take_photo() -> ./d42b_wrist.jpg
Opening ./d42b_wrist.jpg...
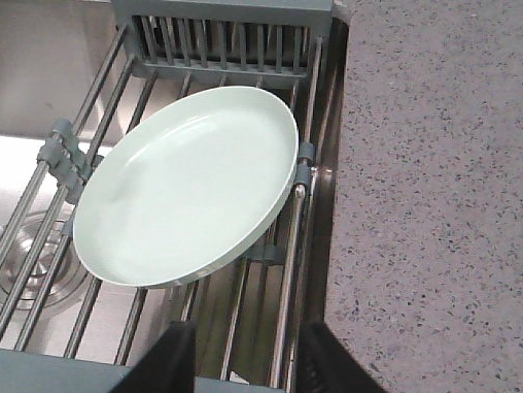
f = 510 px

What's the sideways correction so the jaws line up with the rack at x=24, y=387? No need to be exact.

Left by 4 inches

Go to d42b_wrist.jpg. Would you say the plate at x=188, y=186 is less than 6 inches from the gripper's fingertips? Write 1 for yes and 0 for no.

0

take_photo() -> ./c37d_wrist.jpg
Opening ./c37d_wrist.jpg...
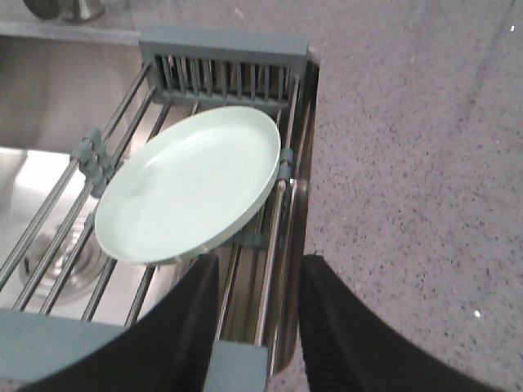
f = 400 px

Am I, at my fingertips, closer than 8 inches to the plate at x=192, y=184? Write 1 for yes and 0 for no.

0

